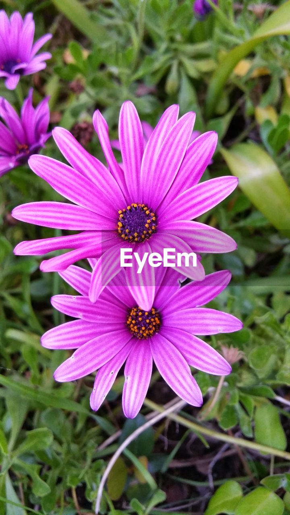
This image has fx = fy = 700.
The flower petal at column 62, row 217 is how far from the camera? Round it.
7 inches
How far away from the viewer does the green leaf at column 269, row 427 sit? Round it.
9 inches
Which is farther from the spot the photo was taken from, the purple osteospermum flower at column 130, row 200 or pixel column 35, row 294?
pixel column 35, row 294
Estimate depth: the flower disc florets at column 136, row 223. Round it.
8 inches
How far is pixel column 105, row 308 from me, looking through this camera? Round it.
8 inches
